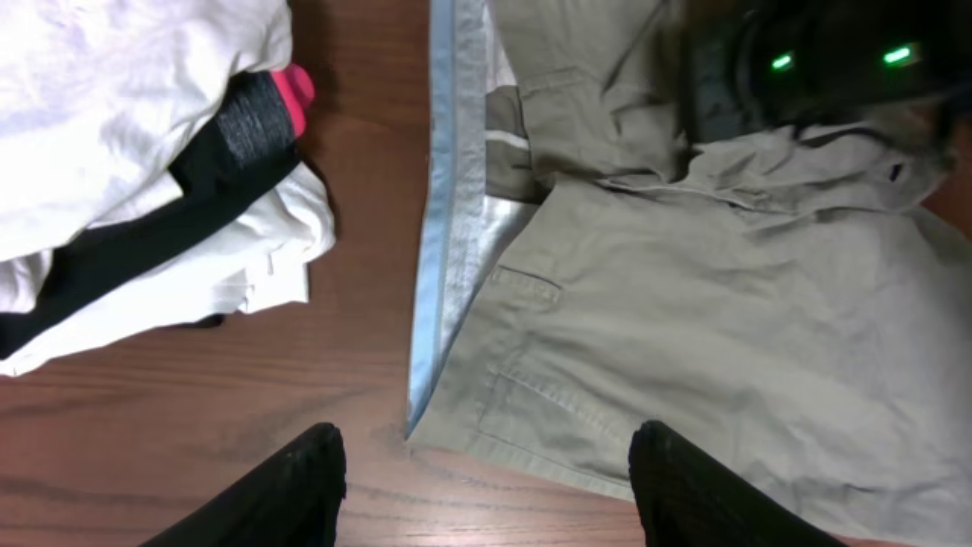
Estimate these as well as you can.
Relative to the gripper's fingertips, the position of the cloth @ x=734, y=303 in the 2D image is higher.
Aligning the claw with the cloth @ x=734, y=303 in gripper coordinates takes 18.1 cm right and 10.8 cm down.
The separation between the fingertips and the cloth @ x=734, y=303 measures 32.6 cm.
